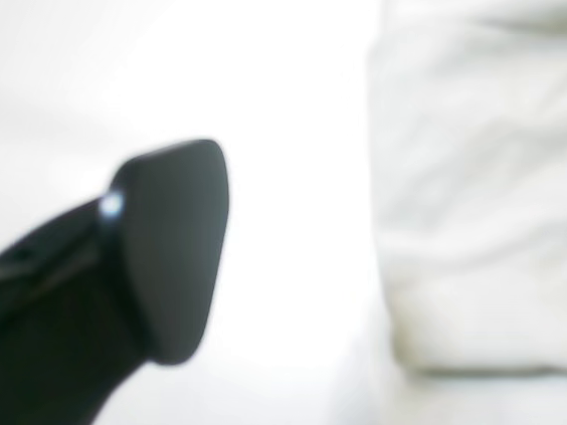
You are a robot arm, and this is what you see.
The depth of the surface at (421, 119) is 0.173 meters.
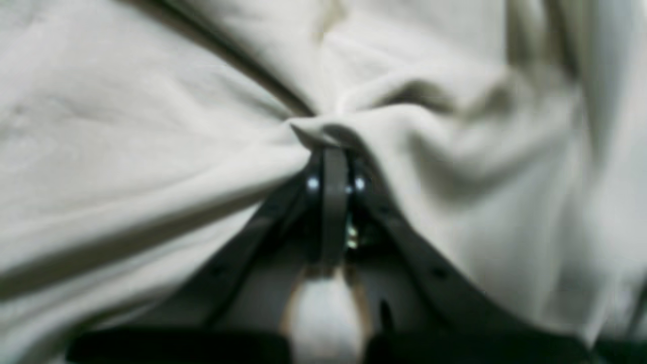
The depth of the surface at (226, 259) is 0.066 meters.
